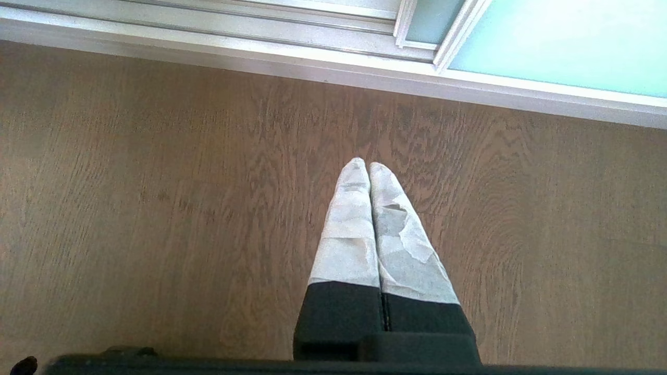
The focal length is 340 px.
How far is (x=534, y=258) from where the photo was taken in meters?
0.638

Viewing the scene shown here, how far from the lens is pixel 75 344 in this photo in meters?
0.597

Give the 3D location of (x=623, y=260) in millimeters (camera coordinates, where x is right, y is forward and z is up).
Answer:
(562, 645, -138)

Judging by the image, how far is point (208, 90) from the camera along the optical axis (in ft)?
2.127

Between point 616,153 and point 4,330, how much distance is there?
3.958 feet

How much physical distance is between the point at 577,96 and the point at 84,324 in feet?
3.148

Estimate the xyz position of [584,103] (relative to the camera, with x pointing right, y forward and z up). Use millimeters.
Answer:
(438, 581, 152)

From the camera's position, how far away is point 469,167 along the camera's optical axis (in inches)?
25.37

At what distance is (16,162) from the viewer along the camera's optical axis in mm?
630

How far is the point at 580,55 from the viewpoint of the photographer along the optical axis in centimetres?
46.0

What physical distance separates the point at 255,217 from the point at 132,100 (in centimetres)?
33.6

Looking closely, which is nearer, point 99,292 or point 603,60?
point 603,60

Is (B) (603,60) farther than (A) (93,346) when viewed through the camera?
No

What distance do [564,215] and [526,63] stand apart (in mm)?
325

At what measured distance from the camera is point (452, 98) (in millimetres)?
642

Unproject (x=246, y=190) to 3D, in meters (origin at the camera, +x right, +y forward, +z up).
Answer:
(-0.169, 0.631, -0.001)

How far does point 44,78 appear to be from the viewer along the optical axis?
64.7 centimetres

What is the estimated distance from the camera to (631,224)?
0.650 metres

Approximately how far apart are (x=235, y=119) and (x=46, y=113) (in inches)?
14.60

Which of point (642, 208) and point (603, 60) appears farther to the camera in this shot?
point (642, 208)

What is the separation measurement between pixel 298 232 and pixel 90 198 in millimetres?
401
